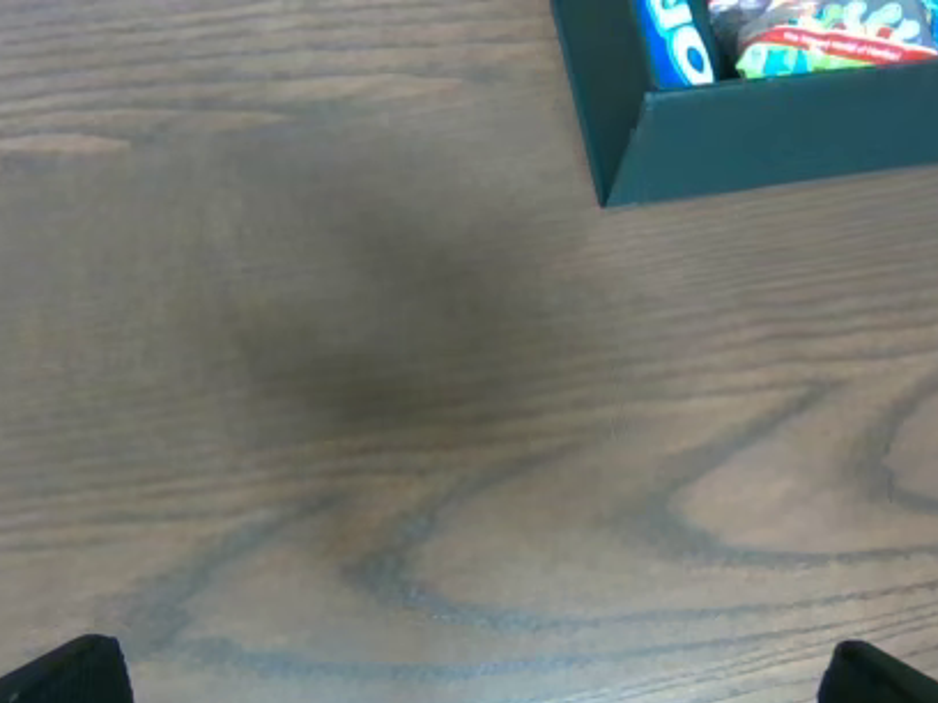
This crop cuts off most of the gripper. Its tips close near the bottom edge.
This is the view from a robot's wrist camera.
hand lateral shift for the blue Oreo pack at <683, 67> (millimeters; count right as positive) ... 88
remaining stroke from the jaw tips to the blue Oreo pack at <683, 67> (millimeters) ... 266
